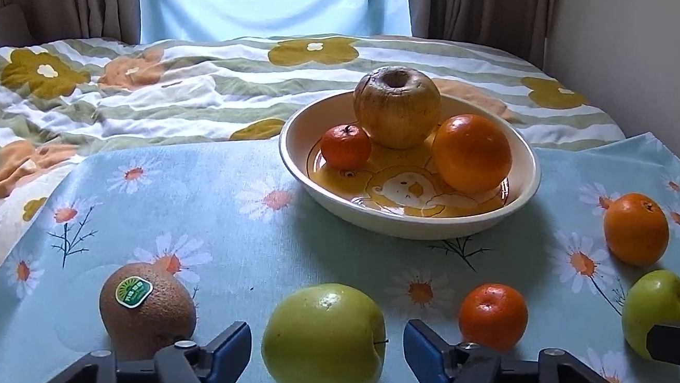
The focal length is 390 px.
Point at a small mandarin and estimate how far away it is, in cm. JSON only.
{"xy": [344, 146], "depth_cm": 27.9}
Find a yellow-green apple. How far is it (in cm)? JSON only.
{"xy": [324, 340], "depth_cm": 13.4}
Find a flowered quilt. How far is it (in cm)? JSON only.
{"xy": [74, 100], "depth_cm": 86.9}
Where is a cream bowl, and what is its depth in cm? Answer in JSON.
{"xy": [412, 226], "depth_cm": 21.7}
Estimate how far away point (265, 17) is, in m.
1.35
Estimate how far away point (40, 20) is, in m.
1.06
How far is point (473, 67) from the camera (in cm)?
98.4
